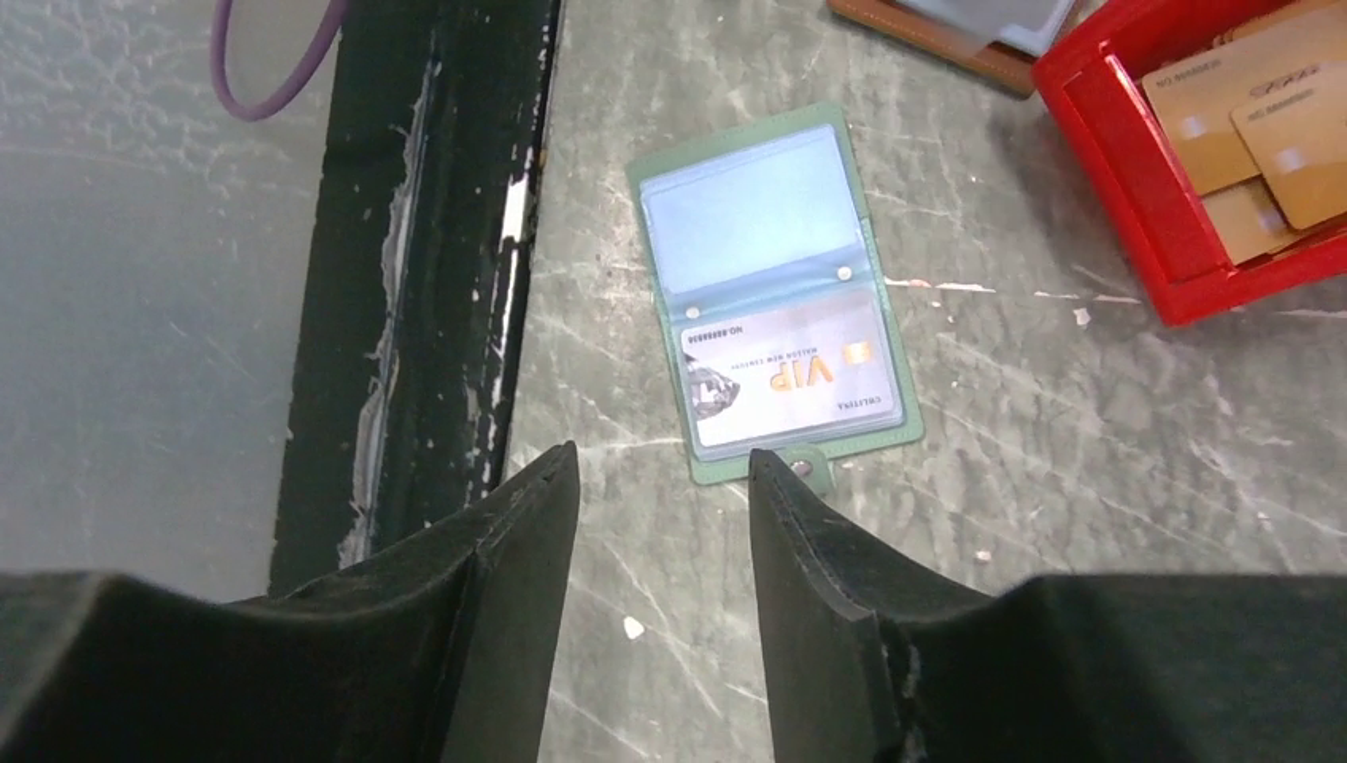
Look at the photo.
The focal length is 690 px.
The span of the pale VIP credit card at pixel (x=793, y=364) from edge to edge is 5.4 centimetres.
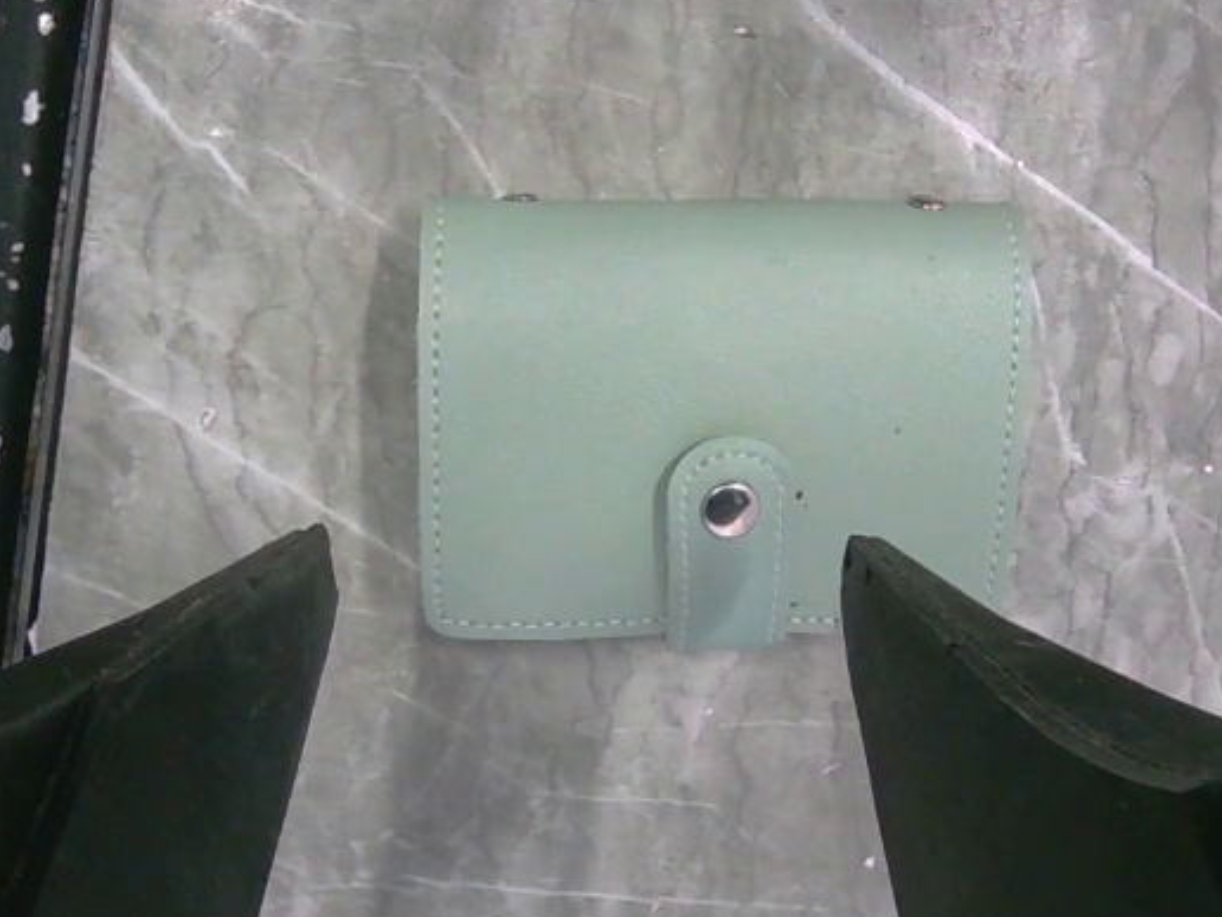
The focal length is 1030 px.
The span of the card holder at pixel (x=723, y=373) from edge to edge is 10.4 centimetres.
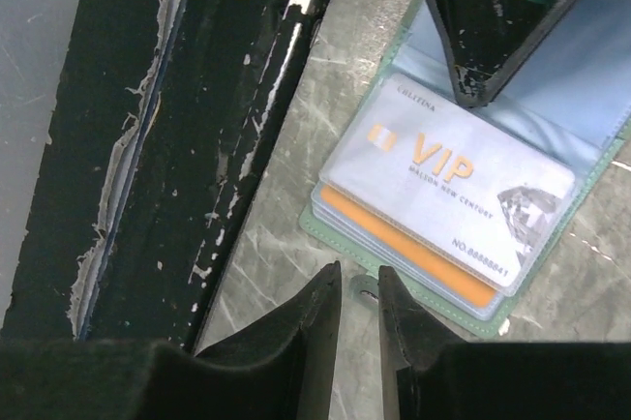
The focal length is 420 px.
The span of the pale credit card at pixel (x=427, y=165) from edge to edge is 5.7 centimetres.
